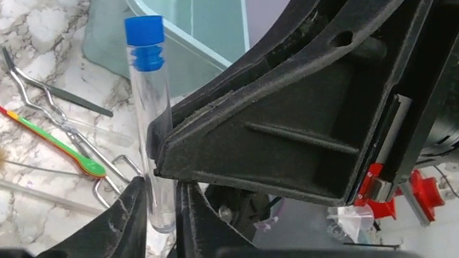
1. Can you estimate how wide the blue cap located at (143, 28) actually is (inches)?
0.5 inches
